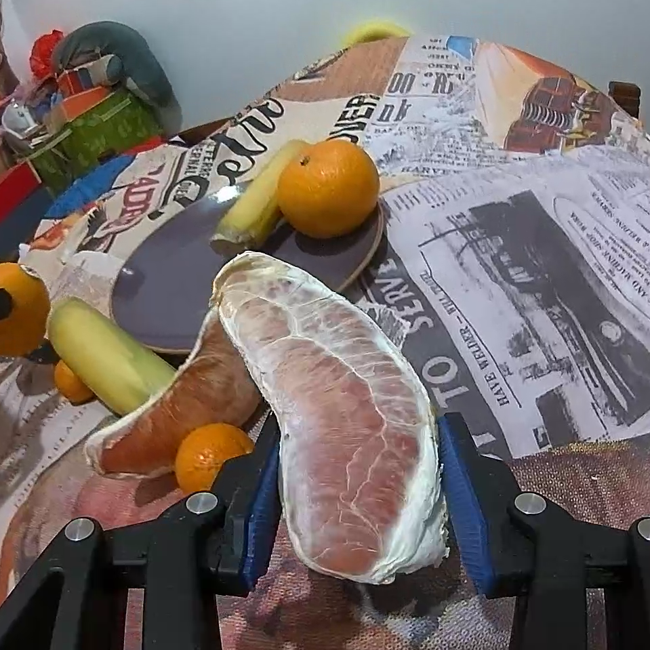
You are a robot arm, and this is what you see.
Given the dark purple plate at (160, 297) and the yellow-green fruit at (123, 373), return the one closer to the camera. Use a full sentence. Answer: When the dark purple plate at (160, 297) and the yellow-green fruit at (123, 373) are compared by distance to the camera, the closer is the yellow-green fruit.
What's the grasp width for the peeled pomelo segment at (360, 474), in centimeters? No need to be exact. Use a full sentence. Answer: The peeled pomelo segment at (360, 474) has a width of 4 centimeters.
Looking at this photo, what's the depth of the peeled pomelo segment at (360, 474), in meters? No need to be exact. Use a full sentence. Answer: The peeled pomelo segment at (360, 474) has a depth from the camera of 0.10 meters.
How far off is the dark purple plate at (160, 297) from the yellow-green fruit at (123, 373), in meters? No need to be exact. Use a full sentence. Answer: The 3D distance between the yellow-green fruit at (123, 373) and the dark purple plate at (160, 297) comes to 0.10 meters.
